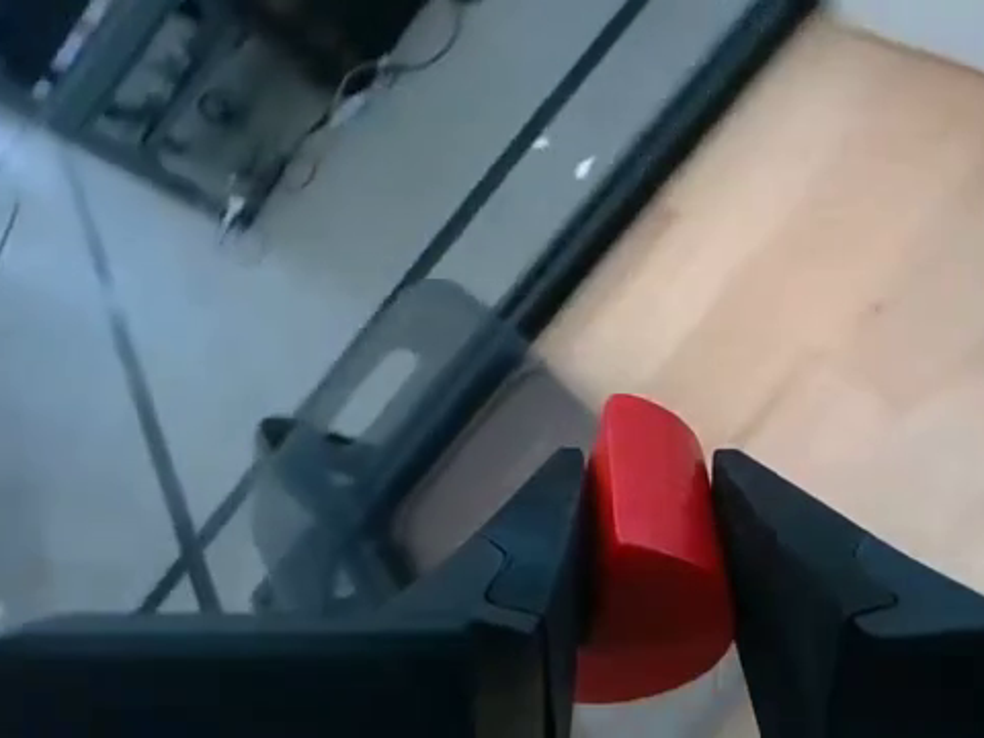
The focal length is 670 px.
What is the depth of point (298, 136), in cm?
222.8
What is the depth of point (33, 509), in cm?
229.5
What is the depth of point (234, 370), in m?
1.968
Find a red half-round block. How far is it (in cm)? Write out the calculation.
Position in the image: (652, 538)
Endpoints: (591, 548), (722, 557)
Apparent span = √((722 − 591)² + (557 − 548)²) = 131 px
Actual span ≈ 1.7 cm
Depth = focal length × actual span ÷ apparent span = 670 × 1.7 ÷ 131 = 8.7 cm
